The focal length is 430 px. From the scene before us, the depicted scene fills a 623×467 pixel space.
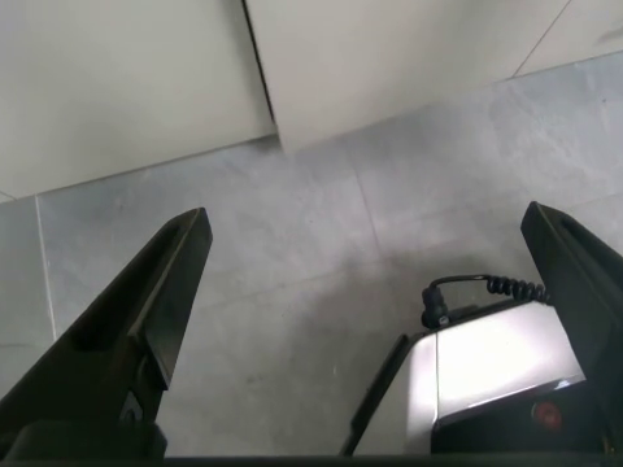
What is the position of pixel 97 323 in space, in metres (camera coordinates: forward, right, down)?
(0.091, -0.045, 0.019)

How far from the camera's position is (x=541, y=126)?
2.421 feet

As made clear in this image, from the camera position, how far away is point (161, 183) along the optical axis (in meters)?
0.717

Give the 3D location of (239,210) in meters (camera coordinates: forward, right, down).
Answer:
(0.713, -0.120, -0.038)

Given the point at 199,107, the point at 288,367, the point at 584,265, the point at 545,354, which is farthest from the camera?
the point at 288,367

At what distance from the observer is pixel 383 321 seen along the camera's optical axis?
67.6 cm

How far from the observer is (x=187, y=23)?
1.319ft

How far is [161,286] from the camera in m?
0.100

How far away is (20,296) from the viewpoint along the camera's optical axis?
63.0 centimetres

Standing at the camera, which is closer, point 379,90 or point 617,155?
point 379,90

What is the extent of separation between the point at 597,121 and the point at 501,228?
0.926 ft

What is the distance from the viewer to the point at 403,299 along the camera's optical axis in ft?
2.243

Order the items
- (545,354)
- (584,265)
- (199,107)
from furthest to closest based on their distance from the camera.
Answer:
(199,107)
(545,354)
(584,265)

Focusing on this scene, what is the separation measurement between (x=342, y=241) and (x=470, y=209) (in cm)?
23.1

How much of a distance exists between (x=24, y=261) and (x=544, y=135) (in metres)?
0.880

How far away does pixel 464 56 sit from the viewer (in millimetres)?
579

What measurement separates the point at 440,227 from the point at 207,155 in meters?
0.415

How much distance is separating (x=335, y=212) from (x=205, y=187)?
22.0cm

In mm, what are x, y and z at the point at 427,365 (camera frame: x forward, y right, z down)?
(454, 127, 144)

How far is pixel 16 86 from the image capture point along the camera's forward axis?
420mm

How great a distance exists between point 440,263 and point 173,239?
63.4 cm

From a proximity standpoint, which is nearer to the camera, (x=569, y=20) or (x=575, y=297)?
(x=575, y=297)

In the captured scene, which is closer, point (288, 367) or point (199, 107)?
point (199, 107)
